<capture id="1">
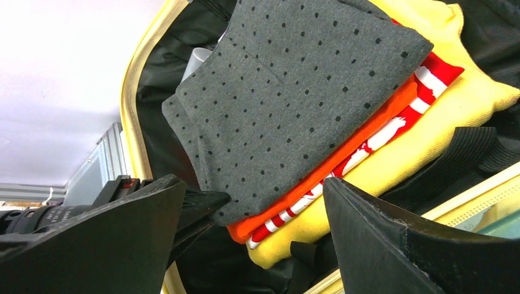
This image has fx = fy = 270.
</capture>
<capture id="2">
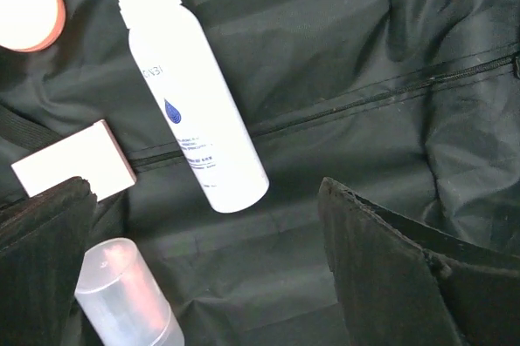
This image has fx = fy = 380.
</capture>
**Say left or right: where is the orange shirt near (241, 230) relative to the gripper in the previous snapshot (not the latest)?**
left

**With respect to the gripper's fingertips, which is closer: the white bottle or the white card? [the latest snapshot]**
white bottle

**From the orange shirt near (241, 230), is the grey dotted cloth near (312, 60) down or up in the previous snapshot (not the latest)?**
up

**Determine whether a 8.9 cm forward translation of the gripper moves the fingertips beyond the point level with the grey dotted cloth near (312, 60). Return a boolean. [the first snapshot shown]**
false

